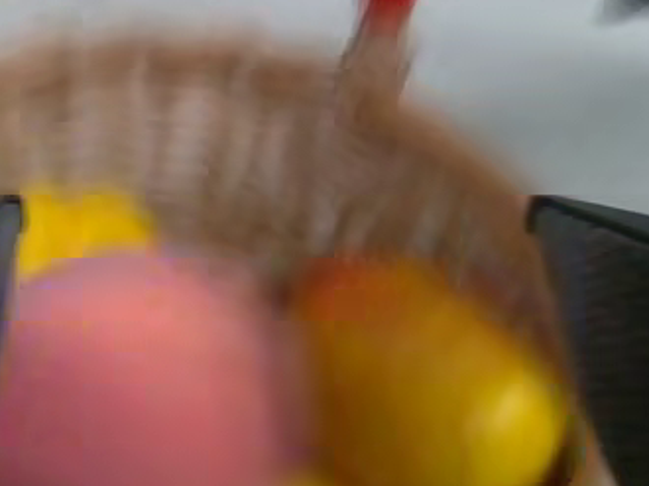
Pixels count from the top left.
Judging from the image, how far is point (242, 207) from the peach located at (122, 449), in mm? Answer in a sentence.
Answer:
The distance of point (242, 207) from the peach located at (122, 449) is about 123 millimeters.
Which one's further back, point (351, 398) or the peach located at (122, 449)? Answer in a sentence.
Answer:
Of point (351, 398) and the peach located at (122, 449), the camera is farther from point (351, 398).
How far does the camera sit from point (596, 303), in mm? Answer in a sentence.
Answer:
The depth of point (596, 303) is 95 millimeters.
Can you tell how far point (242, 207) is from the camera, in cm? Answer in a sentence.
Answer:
Point (242, 207) lies at roughly 25.4 centimeters from the camera.
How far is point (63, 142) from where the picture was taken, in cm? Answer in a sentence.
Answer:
In camera coordinates, point (63, 142) has a depth of 22.5 centimeters.
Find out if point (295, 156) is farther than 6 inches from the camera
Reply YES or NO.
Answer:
YES.
